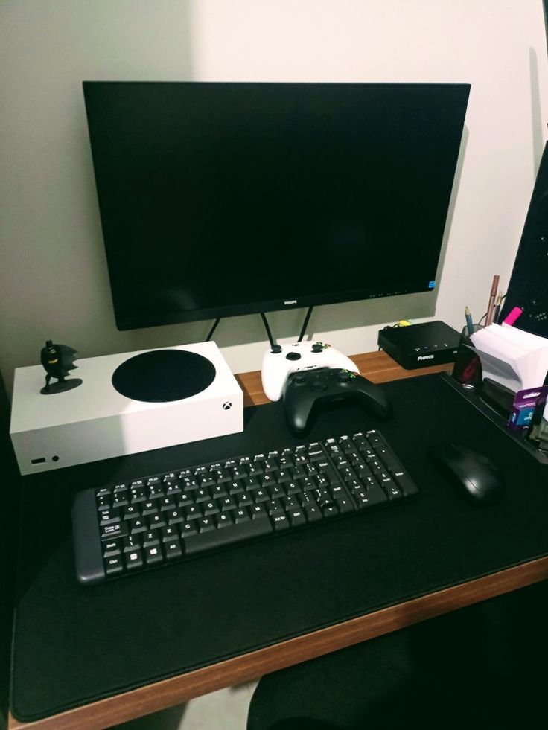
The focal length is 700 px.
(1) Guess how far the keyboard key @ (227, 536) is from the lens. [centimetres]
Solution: Its depth is about 75.1 cm.
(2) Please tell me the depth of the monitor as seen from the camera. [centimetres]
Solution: The monitor sits about 89.7 cm away.
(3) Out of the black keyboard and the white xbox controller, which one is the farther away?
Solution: Farther: the white xbox controller
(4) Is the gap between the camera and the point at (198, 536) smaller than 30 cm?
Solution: no
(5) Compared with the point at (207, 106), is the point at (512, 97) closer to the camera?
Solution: no
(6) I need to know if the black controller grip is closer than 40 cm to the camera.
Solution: no
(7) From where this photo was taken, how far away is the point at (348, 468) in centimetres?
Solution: Depth: 83.0 cm.
